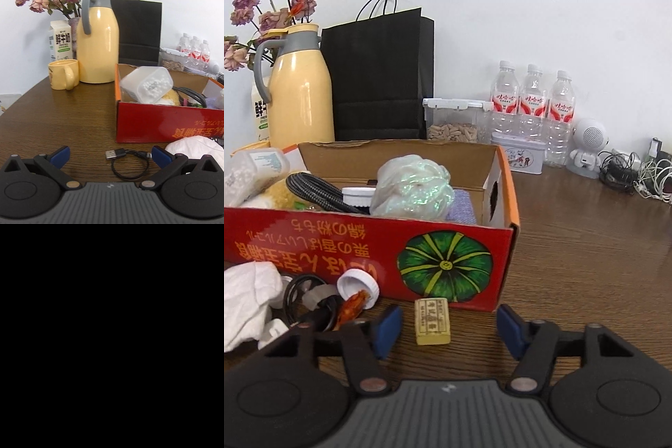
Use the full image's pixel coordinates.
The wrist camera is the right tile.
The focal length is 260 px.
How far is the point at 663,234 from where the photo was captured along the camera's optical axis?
0.988 feet

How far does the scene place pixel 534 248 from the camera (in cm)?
24.8

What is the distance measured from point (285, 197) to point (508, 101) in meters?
0.456

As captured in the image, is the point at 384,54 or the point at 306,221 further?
the point at 384,54

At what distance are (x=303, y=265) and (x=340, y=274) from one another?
0.113 feet

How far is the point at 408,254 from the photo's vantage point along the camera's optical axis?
0.503 feet

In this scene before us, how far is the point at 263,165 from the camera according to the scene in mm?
213

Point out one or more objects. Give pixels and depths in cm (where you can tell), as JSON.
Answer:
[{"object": "braided black cable", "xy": [318, 193]}, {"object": "orange crinkled scrap", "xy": [351, 307], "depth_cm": 15.5}, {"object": "white ribbed bottle cap", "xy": [358, 285], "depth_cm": 16.5}, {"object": "red cardboard box", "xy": [353, 255], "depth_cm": 16.1}, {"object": "glossy cream-yellow thermos jug", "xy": [302, 90], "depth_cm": 36.0}, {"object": "small yellowish rectangular block", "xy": [432, 321], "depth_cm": 15.0}]

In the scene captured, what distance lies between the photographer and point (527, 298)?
0.616 ft

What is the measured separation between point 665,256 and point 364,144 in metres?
0.450

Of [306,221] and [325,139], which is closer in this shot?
[306,221]

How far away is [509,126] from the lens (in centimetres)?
51.1

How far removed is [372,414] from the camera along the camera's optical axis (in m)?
0.041

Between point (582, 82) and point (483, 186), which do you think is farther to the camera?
point (582, 82)

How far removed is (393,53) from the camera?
1.382ft

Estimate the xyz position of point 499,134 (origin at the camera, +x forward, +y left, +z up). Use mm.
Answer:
(483, -101, 180)

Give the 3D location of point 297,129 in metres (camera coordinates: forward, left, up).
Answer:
(0.389, 0.272, 0.180)

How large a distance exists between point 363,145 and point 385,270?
256 millimetres
